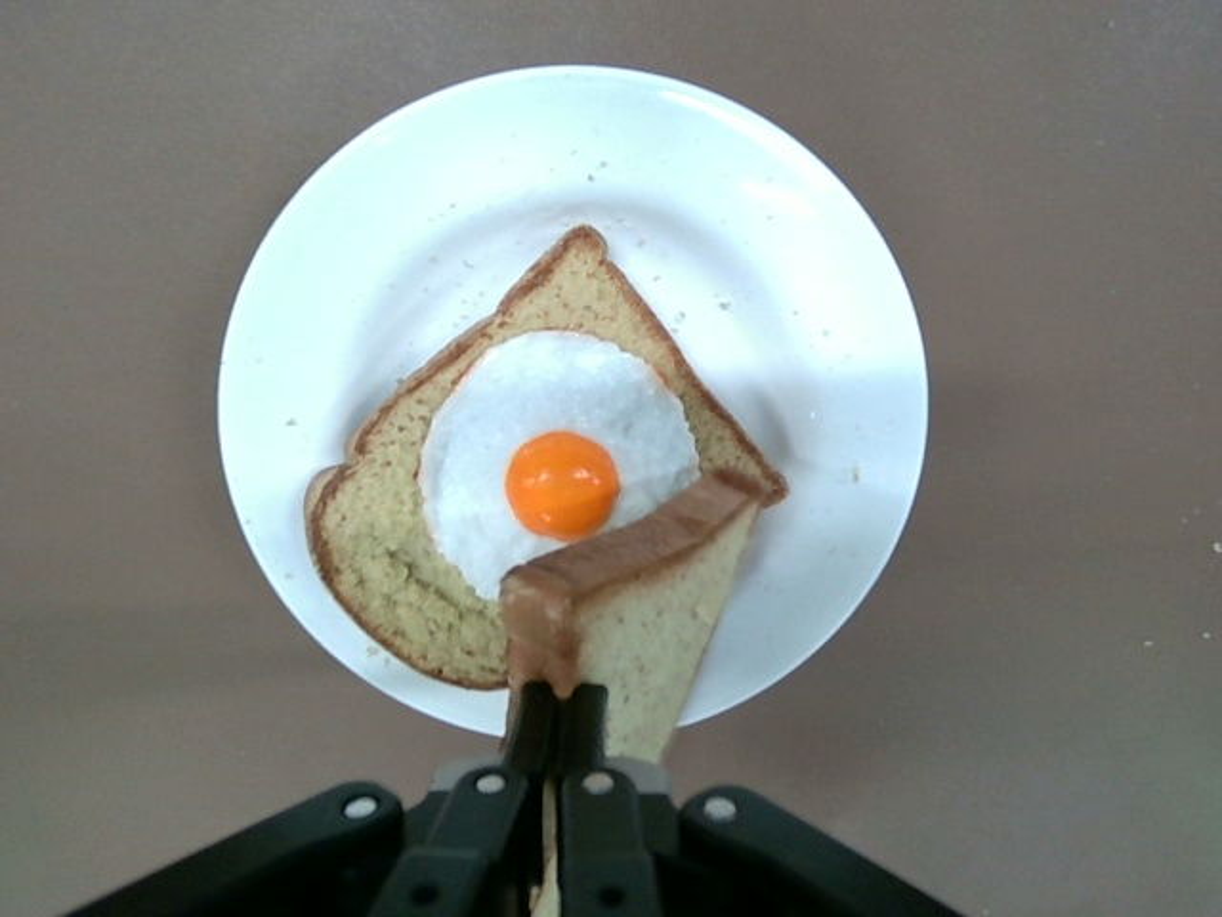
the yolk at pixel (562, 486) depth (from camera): 22.0 centimeters
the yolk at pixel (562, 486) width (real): 3.4 centimeters
